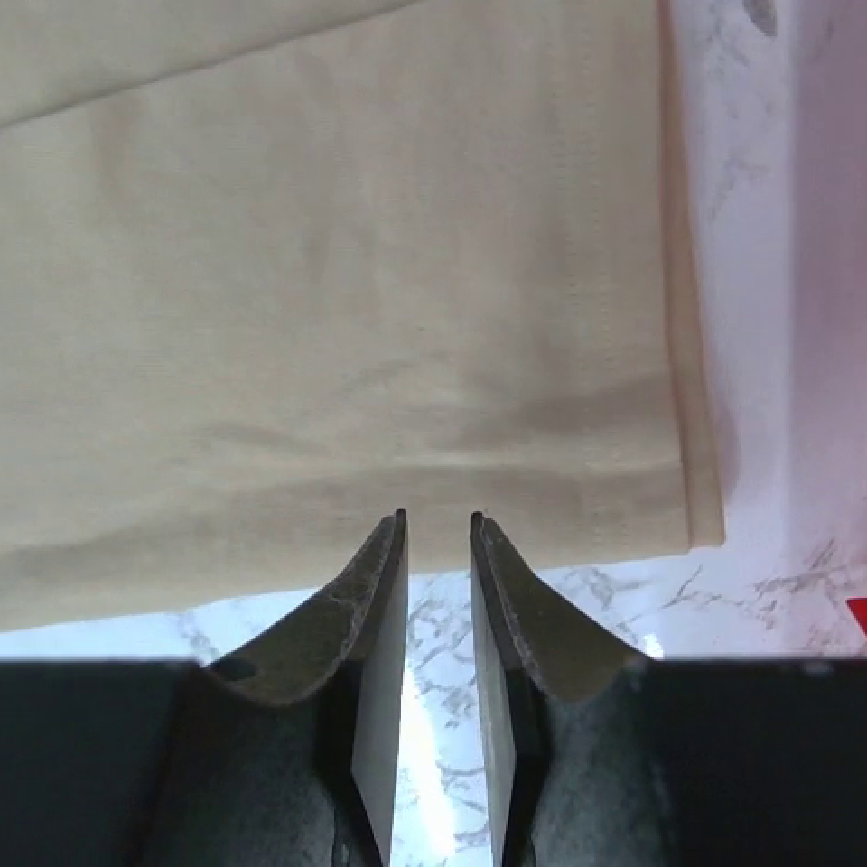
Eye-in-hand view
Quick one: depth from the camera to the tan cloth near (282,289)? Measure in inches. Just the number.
7.0

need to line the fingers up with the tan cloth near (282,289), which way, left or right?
left

